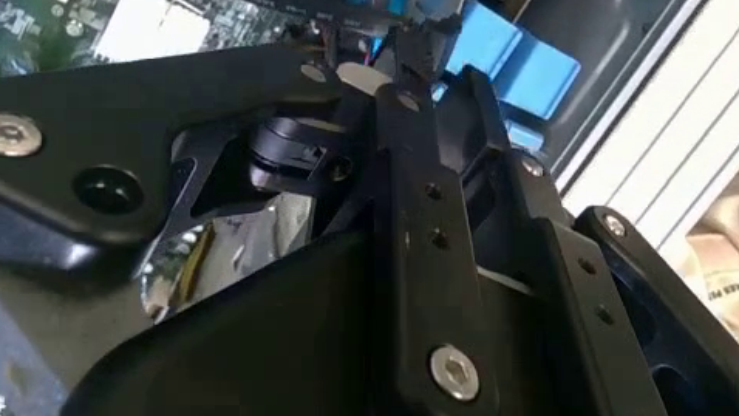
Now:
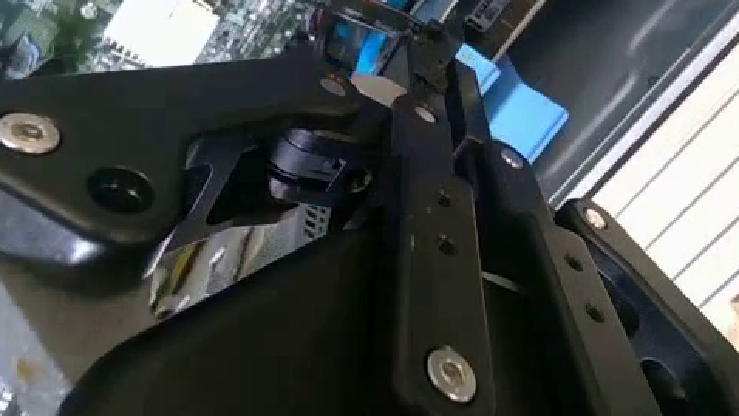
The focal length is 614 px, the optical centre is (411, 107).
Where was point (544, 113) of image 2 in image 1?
[560, 66]
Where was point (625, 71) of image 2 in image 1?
[618, 23]
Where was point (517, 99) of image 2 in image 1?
[535, 57]
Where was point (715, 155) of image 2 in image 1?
[666, 100]
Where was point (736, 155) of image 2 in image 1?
[684, 97]
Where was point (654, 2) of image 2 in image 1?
out of view
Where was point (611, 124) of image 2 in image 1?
[614, 70]
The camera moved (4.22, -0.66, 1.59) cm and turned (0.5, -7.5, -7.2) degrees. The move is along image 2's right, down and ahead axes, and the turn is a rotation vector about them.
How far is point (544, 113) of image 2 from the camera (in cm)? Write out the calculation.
Same point in image 1: (560, 66)
Lens distortion: small
Corrected for the turn = (560, 66) rotated by (-0.5, 7.5, 7.2) degrees = (652, 95)
Shift in x = 652 - 544 = 108 px
Pixels from centre = 652 - 411 = 241 px
Depth = (focal length · move right - pixels from centre · move ahead) / shift = (614 · 4.22 - 241 · 1.59) / 108 = (2591.08 - 383.19) / 108 = 2207.89 / 108 = 20.4 cm
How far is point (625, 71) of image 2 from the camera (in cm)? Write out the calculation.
Same point in image 1: (618, 23)
Lens distortion: small
Corrected for the turn = (618, 23) rotated by (-0.5, 7.5, 7.2) degrees = (721, 57)
Shift in x = 721 - 625 = 96 px
Pixels from centre = 721 - 411 = 310 px
Depth = (focal length · move right - pixels from centre · move ahead) / shift = (614 · 4.22 - 310 · 1.59) / 96 = (2591.08 - 492.9) / 96 = 2098.18 / 96 = 21.9 cm
